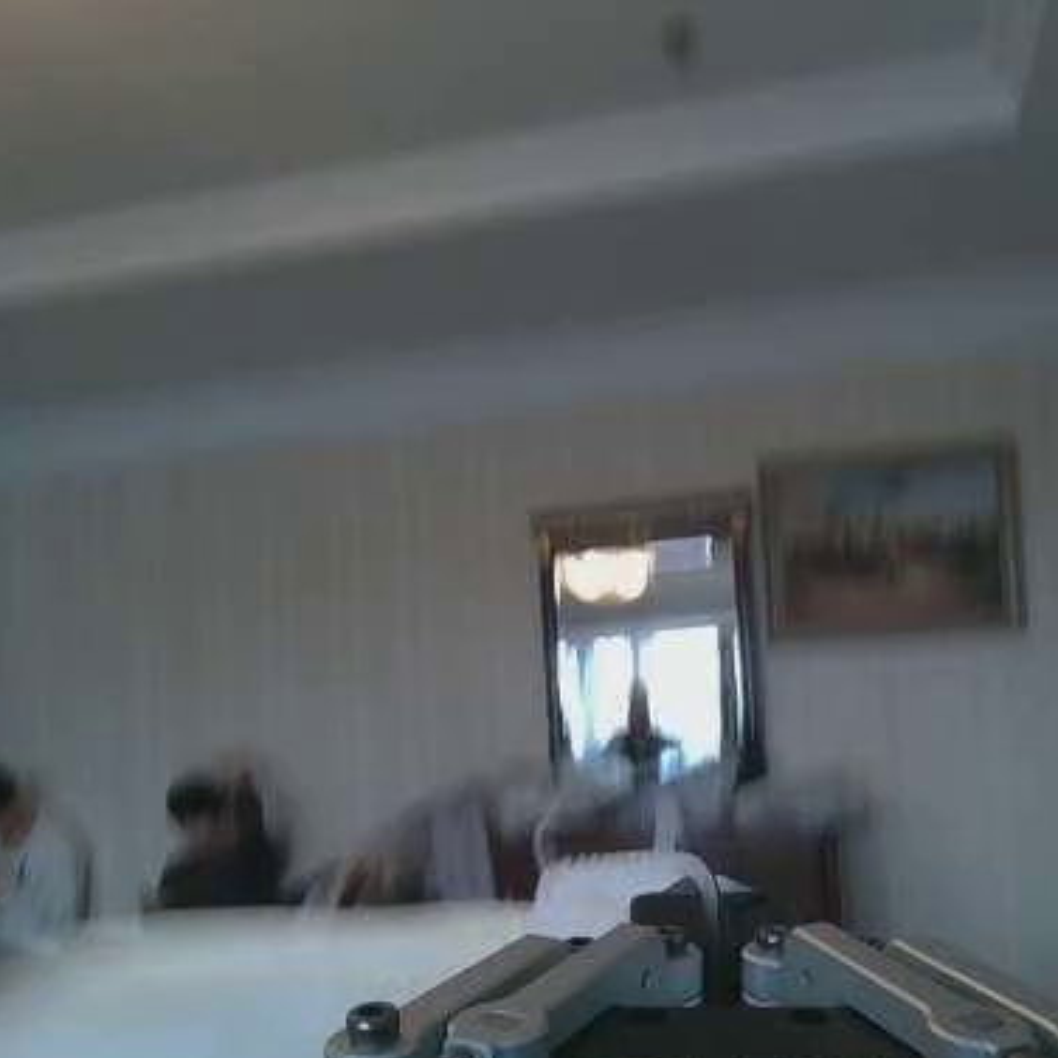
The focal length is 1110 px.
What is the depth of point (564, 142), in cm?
274.9
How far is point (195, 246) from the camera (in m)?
2.983
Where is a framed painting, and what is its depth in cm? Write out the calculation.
Pixel: (890, 541)
Endpoints: (763, 549), (1018, 530)
Size in the image = sqrt((1018 - 763)**2 + (549 - 530)**2) = 256 px
Actual size ~ 79.8 cm
Depth = focal length * actual size / size in the image = 1110 * 79.8 / 256 = 346.0 cm
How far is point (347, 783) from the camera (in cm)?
387.3
